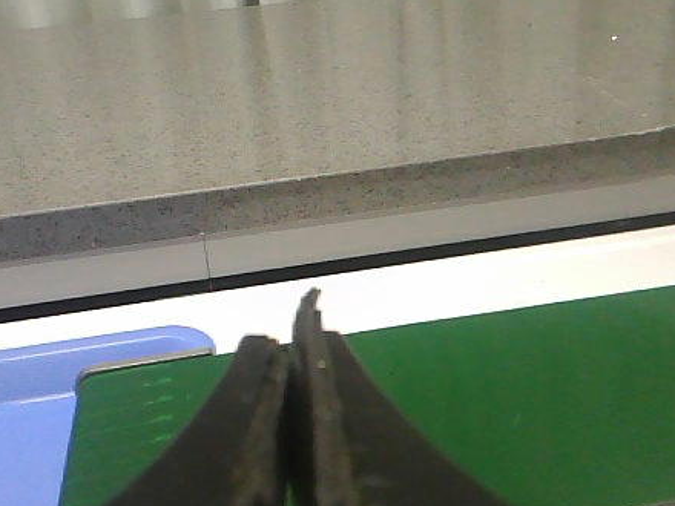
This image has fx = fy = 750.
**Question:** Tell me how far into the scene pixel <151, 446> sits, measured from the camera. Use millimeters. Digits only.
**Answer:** 377

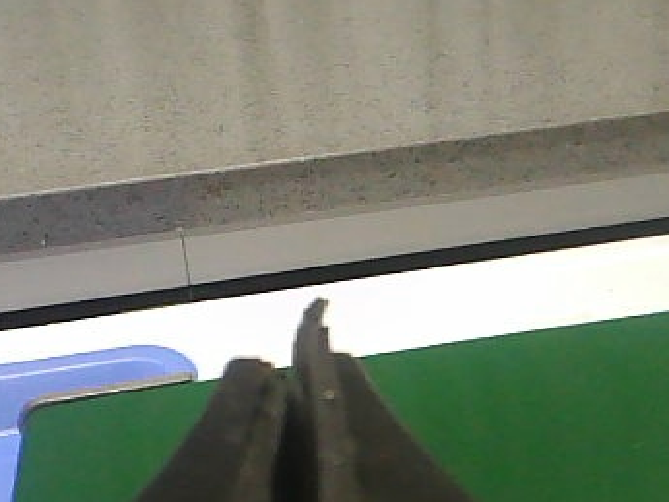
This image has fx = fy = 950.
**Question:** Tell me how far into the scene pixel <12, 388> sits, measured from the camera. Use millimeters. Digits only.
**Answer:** 508

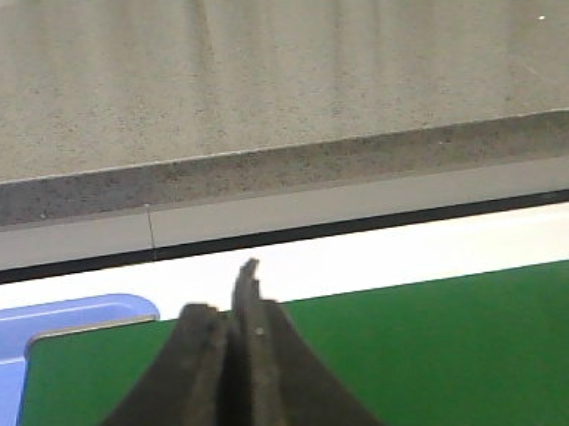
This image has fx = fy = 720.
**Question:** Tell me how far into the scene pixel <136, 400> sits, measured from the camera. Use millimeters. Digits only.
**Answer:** 81

